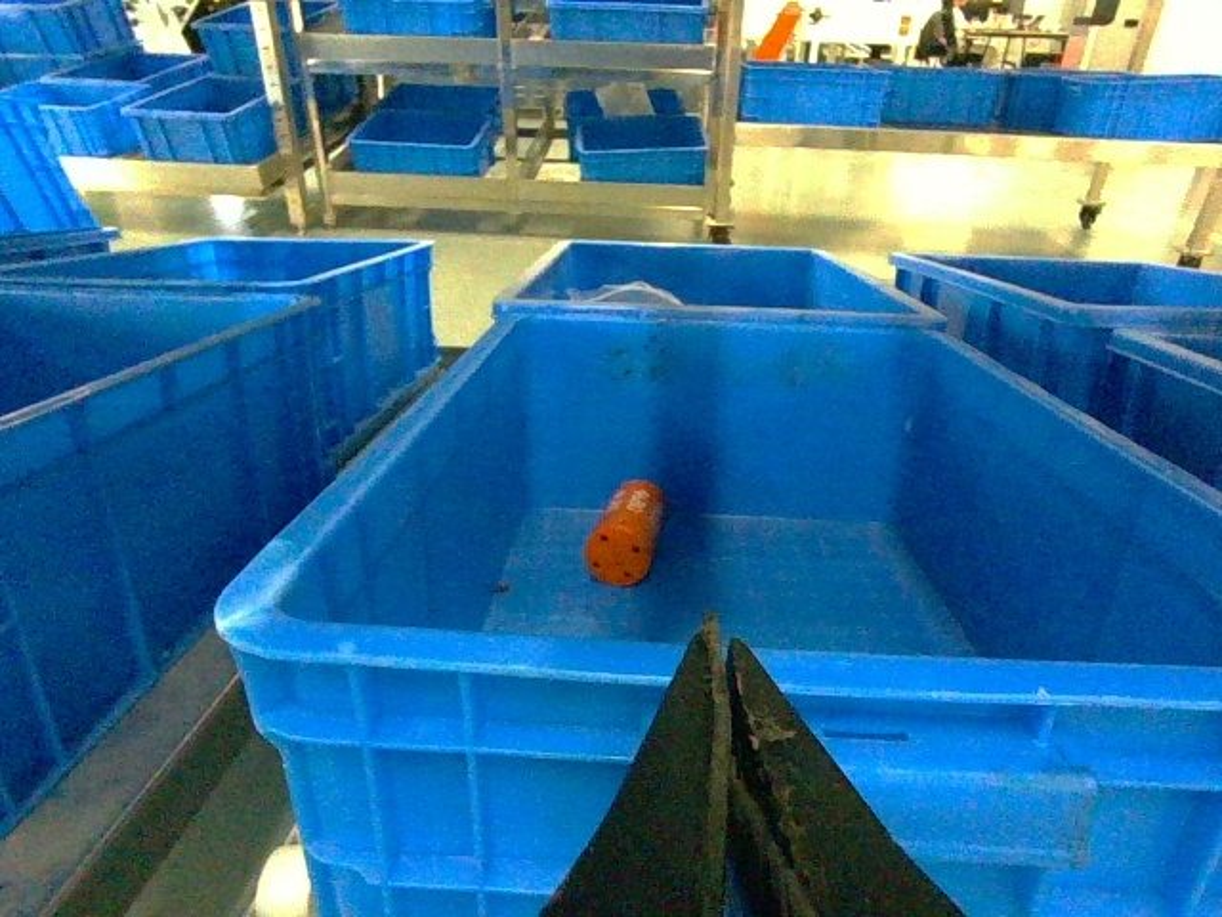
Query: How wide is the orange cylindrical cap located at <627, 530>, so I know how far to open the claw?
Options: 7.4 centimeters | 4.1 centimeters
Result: 4.1 centimeters
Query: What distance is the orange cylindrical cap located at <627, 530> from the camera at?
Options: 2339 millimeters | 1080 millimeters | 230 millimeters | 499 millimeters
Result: 499 millimeters
